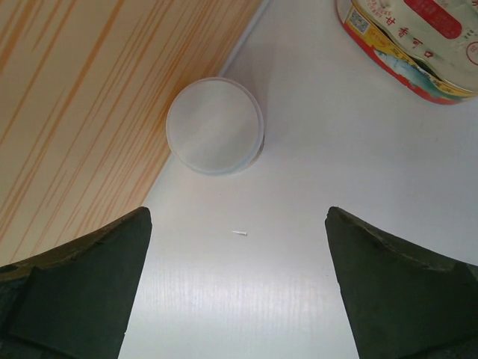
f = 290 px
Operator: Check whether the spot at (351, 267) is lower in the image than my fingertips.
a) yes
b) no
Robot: a
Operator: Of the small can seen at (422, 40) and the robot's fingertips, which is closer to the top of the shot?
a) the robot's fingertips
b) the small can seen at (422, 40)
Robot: b
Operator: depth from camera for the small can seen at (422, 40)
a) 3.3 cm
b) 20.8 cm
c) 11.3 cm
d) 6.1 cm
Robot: b
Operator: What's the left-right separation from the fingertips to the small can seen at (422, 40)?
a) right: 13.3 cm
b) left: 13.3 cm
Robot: a
